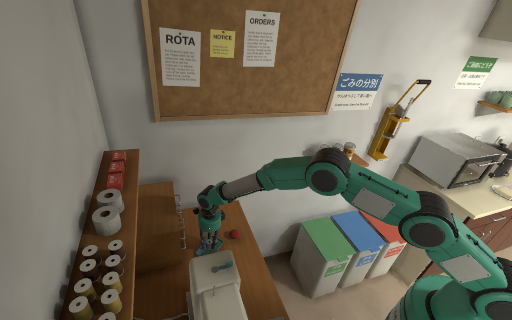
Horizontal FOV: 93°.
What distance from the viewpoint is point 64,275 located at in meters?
0.52

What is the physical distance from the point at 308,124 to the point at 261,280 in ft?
2.76

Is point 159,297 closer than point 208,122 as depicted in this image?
Yes

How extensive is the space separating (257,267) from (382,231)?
1153 millimetres

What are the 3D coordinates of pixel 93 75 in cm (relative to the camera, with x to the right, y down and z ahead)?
(-60.3, -31.3, 90.3)

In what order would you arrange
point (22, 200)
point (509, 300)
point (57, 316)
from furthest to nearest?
point (509, 300) → point (57, 316) → point (22, 200)

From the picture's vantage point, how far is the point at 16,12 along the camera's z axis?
1.442 feet

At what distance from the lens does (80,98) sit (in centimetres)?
74.9

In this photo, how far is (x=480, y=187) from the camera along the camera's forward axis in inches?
69.29

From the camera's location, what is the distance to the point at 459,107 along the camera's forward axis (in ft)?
5.87

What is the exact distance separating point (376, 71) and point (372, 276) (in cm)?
159.1

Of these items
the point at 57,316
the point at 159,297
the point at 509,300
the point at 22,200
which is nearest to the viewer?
the point at 22,200

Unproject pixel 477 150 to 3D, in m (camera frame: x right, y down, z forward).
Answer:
(1.514, -0.065, 1.663)

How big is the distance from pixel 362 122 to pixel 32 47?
152.4 cm

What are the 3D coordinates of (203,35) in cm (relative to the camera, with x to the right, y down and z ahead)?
(-20.3, -48.2, 94.1)

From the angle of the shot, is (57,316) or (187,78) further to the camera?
(187,78)

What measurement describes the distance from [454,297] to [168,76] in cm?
122.9

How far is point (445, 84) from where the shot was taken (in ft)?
5.25

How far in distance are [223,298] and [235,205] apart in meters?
0.74

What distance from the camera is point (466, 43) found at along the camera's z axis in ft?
4.80

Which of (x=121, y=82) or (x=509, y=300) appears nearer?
(x=509, y=300)

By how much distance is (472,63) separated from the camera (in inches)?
62.11

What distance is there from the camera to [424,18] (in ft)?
4.15
